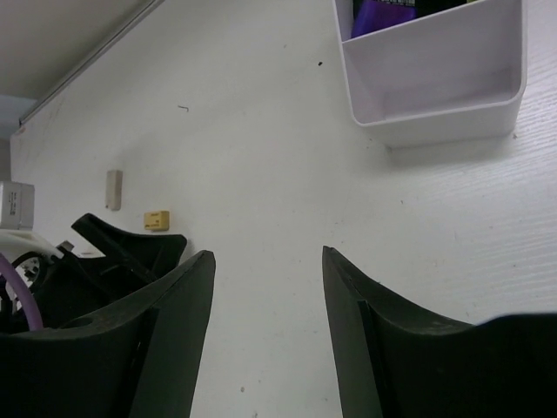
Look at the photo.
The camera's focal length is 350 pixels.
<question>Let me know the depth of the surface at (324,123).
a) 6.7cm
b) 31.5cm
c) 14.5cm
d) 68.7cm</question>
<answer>b</answer>
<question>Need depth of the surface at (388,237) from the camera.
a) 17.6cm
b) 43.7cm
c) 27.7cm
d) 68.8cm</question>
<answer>c</answer>
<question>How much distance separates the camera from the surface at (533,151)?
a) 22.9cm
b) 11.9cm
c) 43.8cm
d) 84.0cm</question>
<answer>a</answer>
